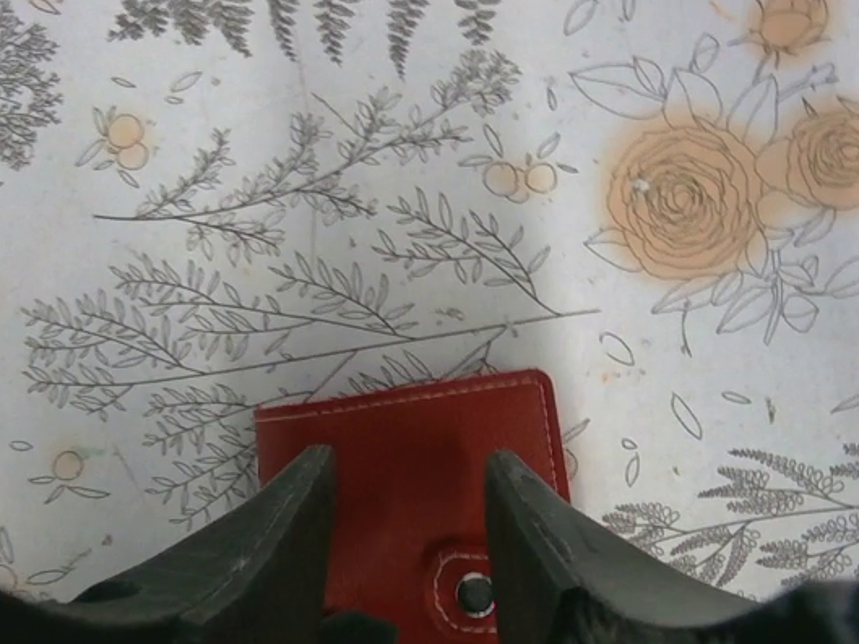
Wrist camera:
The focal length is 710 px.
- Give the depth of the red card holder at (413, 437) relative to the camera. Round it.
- Approximately 17 centimeters.
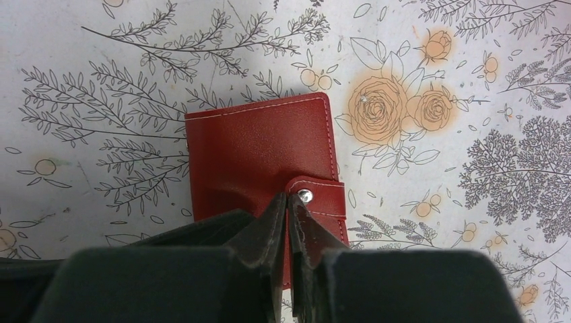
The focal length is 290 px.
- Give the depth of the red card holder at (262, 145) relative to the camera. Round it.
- Approximately 15 centimeters.
